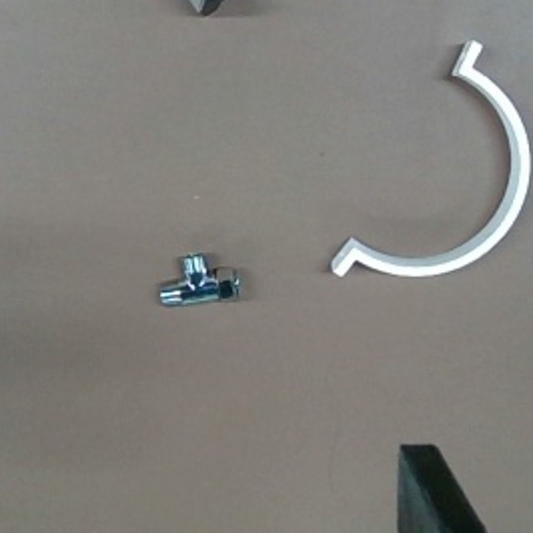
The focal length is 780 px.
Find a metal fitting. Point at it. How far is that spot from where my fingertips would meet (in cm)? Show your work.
Where the fingertips would meet: pixel (173, 466), depth: about 16.4 cm
Metal fitting: pixel (201, 285), depth: about 58.5 cm
Forward = object depth - fingertip depth = 58.5 - 16.4 = 42.1 cm
Right of the fingertips: about -0.6 cm
Down from the fingertips: about 2.2 cm
Distance = sqrt(forward^2 + right^2 + down^2) = sqrt(42.1^2 + (-0.6)^2 + 2.2^2) = 42.2 cm
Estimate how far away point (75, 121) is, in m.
0.59
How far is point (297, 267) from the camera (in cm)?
59.3
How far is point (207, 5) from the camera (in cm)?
55.1
